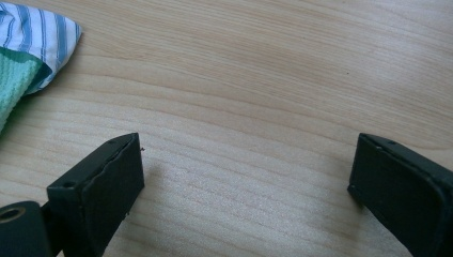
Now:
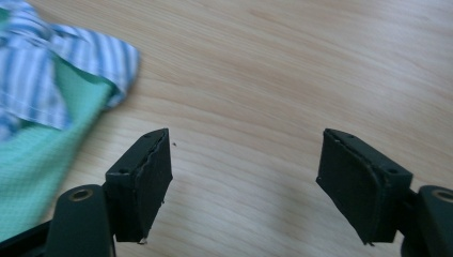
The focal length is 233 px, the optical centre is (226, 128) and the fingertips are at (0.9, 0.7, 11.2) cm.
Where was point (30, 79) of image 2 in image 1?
out of view
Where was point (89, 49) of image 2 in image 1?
[13, 24]
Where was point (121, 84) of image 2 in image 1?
[50, 60]
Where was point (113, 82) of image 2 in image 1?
[41, 59]
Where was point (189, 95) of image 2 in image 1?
[137, 70]
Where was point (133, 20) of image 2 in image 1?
out of view
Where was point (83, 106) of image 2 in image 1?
[4, 89]
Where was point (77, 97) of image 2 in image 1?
out of view
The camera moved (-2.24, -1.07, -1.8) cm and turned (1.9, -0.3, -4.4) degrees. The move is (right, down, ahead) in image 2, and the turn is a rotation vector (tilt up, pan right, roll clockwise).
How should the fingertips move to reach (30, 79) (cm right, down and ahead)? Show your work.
In image 1: out of view, so can't triangulate
Depth by eye ≈ 12.6 cm
Right of the camera = (x - centre x) * depth / focal length = (30 - 226) * 12.6 / 233 = -10.6 cm
Down from the camera = (y - centre y) * depth / focal length = (79 - 128) * 12.6 / 233 = -2.6 cm
From the fingertips = (right, down, depth) - fingertips = (-10.6, -2.6, 12.6) - (0.9, 0.7, 11.2) = (-11.5, -3.3, 1.4) cm
If I closed now, would that point be between the fingertips? no
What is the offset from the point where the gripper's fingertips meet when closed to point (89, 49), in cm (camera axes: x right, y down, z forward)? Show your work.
In image 1: (13, 24)
Lens distortion: small
With the camera's turn undone = (13, 24) rotated by (-1.9, 0.3, 4.4) degrees = (27, 18)
Disparity in x = 27 - 89 = -62 px
Pixels from centre = 27 - 226 = -199 px
Depth = (focal length * move right - pixels from centre * move ahead) / disparity = (233 * (-2.24) - (-199) * (-1.8)) / (-62) = (-521.92 - 358.2) / (-62) = -880.12 / (-62) = 14.2 cm
Right of the camera = (x - centre x) * depth / focal length = (89 - 226) * 14.2 / 233 = -8.3 cm
Down from the camera = (y - centre y) * depth / focal length = (49 - 128) * 14.2 / 233 = -4.8 cm
From the fingertips = (right, down, depth) - fingertips = (-8.3, -4.8, 14.2) - (0.9, 0.7, 11.2) = (-9.2, -5.5, 3.0) cm
If I closed now, would that point be between the fingertips? no
